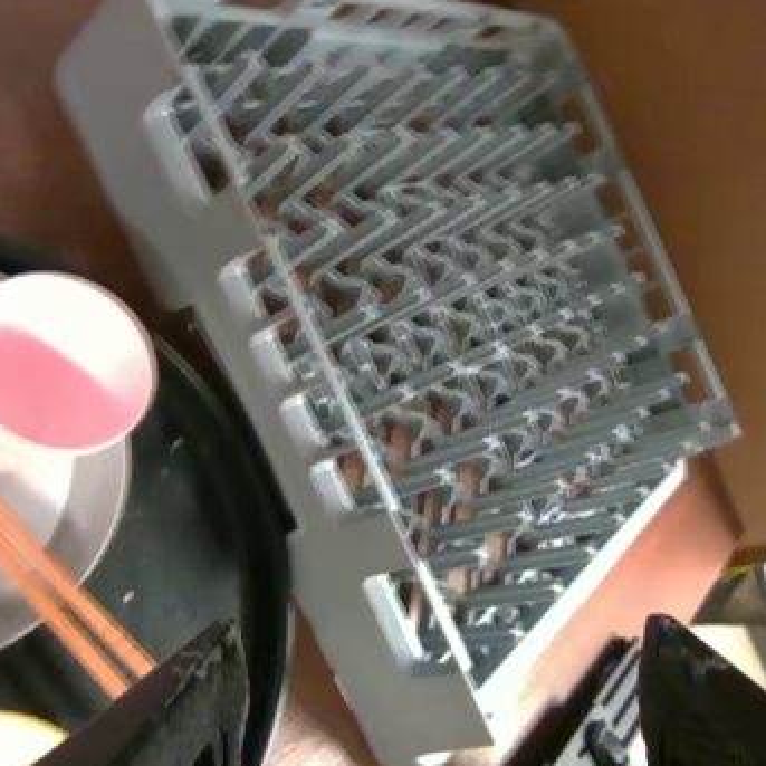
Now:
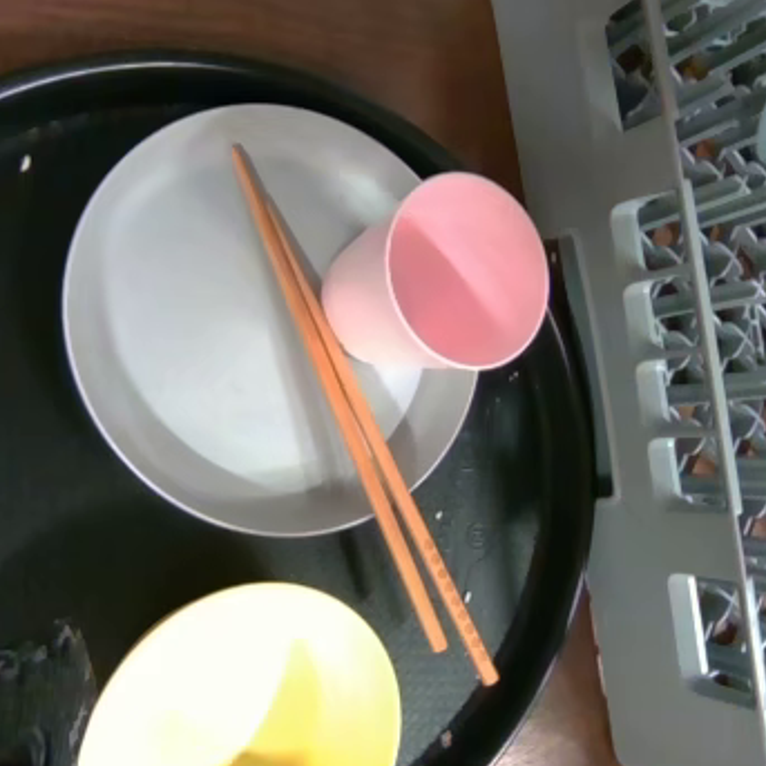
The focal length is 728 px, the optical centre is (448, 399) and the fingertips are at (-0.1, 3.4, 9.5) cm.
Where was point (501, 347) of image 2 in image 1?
[117, 423]
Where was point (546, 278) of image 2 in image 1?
[147, 349]
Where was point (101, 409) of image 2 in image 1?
out of view
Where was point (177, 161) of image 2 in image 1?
out of view
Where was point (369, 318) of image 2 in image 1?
out of view
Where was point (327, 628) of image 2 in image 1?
[6, 744]
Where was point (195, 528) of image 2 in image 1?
out of view
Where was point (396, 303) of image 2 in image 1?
out of view
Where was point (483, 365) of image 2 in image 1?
[103, 443]
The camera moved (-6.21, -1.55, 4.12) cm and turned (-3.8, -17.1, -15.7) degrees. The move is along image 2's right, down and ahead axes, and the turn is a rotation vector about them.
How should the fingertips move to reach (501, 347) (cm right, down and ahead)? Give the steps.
Same point in image 1: (117, 423)
Lens distortion: small
Corrected for the turn = (117, 423) rotated by (3.8, 17.1, 15.7) degrees = (363, 320)
Parallax in x = 363 - 501 = -138 px
Pixels from centre = 363 - 448 = -85 px
Depth = (focal length × move right - pixels from centre × move ahead) / parallax = (728 × (-6.21) - (-85) × 4.12) / (-138) = (-4520.88 - (-350.2)) / (-138) = -4170.68 / (-138) = 30.2 cm
Right of the camera = (x - centre x) × depth / focal length = (501 - 448) × 30.2 / 728 = 2.2 cm
Down from the camera = (y - centre y) × depth / focal length = (347 - 399) × 30.2 / 728 = -2.2 cm
Offset = (right, down, depth) - fingertips = (2.2, -2.2, 30.2) - (-0.1, 3.4, 9.5) = (2.3, -5.6, 20.7) cm
Between the fingers? no
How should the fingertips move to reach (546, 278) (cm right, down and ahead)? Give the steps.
Same point in image 1: (147, 349)
Lens distortion: small
Corrected for the turn = (147, 349) rotated by (3.8, 17.1, 15.7) degrees = (405, 259)
Parallax in x = 405 - 546 = -141 px
Pixels from centre = 405 - 448 = -43 px
Depth = (focal length × move right - pixels from centre × move ahead) / parallax = (728 × (-6.21) - (-43) × 4.12) / (-141) = (-4520.88 - (-177.16)) / (-141) = -4343.72 / (-141) = 30.8 cm
Right of the camera = (x - centre x) × depth / focal length = (546 - 448) × 30.8 / 728 = 4.1 cm
Down from the camera = (y - centre y) × depth / focal length = (278 - 399) × 30.8 / 728 = -5.1 cm
Offset = (right, down, depth) - fingertips = (4.1, -5.1, 30.8) - (-0.1, 3.4, 9.5) = (4.2, -8.5, 21.3) cm
Between the fingers? no
